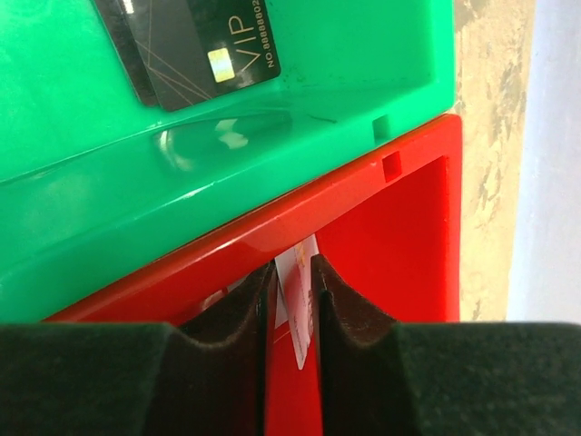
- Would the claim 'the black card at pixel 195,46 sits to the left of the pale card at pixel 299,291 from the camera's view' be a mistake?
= no
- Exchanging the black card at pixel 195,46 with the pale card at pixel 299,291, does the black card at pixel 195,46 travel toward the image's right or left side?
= right
